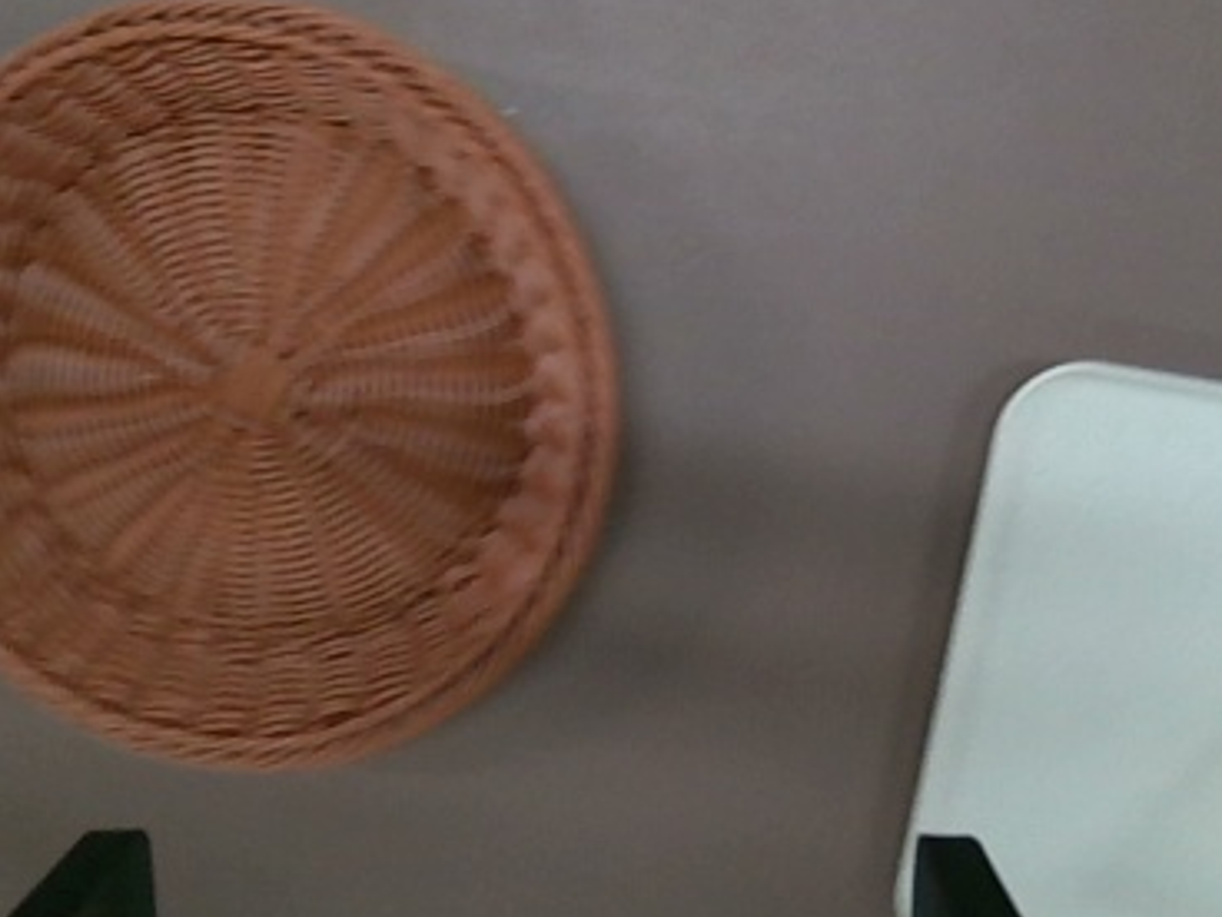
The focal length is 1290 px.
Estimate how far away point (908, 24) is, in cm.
50.0
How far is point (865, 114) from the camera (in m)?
0.507
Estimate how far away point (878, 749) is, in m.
0.550
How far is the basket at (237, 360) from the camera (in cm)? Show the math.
True span ≈ 28.7 cm
Edges: (235, 1), (235, 762)
Apparent span = 762 − 1 = 761 px
Depth = focal length × true span / apparent span = 1290 × 28.7 / 761 = 48.7 cm
